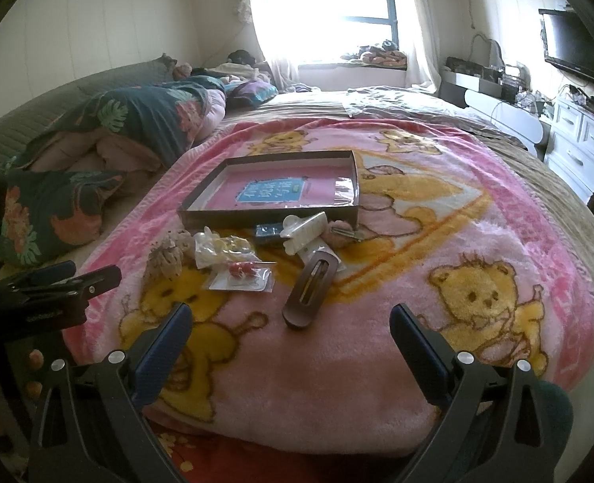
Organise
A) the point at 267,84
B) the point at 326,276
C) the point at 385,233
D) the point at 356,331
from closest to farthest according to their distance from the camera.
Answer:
the point at 356,331, the point at 326,276, the point at 385,233, the point at 267,84

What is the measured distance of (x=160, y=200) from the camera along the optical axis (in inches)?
19.86

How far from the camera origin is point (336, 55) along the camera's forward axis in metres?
2.338

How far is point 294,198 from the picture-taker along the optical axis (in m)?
0.426

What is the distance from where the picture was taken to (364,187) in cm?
43.8

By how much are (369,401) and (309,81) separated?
3037mm

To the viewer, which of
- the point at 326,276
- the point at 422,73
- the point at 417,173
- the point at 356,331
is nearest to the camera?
the point at 356,331

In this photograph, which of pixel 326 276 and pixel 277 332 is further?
pixel 326 276

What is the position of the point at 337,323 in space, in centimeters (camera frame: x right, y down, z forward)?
(4.1, 8.1, 23.0)

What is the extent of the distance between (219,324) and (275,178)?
336 mm

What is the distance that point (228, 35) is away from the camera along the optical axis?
6.619 ft

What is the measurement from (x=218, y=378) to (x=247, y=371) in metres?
0.031

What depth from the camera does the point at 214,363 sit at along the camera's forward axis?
0.699ft

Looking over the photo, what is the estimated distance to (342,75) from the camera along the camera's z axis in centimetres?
233.8

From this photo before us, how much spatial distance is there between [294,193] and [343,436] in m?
0.379

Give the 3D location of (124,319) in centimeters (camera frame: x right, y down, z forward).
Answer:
(-23.3, 10.7, 25.6)

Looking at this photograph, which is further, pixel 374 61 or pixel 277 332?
pixel 374 61

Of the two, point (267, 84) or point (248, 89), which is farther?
point (267, 84)

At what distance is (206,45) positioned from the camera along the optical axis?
2086mm

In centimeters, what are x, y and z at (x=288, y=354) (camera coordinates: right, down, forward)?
(-0.8, 10.6, 21.3)

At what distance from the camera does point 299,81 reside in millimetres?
2435

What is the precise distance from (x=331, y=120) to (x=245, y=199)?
53.5 centimetres

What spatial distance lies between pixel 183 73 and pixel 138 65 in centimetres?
44.2
